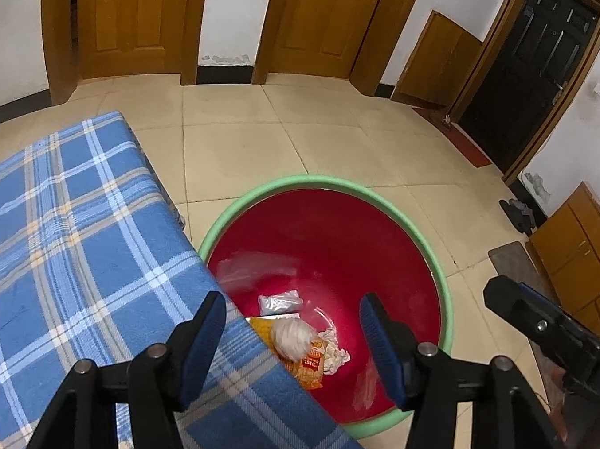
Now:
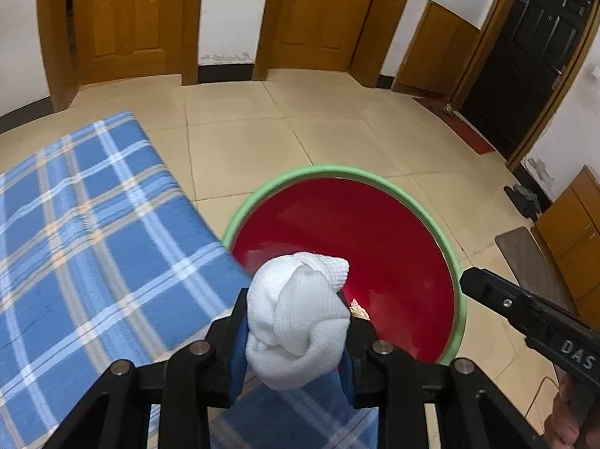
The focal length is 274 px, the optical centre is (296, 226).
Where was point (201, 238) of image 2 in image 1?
[176, 246]
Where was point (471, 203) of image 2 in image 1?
[465, 215]
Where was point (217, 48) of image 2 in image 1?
[218, 49]
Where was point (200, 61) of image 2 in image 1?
[200, 62]
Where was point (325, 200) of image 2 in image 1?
[311, 210]
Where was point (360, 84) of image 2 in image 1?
[360, 92]
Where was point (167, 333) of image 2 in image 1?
[135, 342]
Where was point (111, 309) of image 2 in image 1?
[84, 314]
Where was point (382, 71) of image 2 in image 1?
[382, 80]
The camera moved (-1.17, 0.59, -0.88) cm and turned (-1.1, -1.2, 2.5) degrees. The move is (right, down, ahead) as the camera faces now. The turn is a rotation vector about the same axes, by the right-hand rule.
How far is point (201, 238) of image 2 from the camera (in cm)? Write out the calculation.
Same point in image 1: (176, 246)
Lens distortion: too large to triangulate
Estimated depth ≈ 19.3 cm
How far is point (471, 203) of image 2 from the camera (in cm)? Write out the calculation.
Same point in image 1: (465, 215)
Lens distortion: too large to triangulate
Estimated depth ≈ 126.7 cm
